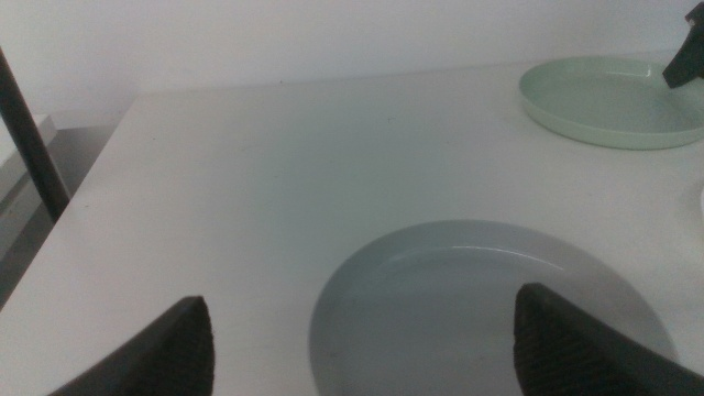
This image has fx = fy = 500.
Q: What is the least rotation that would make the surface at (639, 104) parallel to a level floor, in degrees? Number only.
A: 0
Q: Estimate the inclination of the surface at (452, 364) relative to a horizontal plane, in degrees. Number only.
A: 0
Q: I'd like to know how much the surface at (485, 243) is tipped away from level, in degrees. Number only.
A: 55
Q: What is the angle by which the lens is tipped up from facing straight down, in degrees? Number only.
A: 56
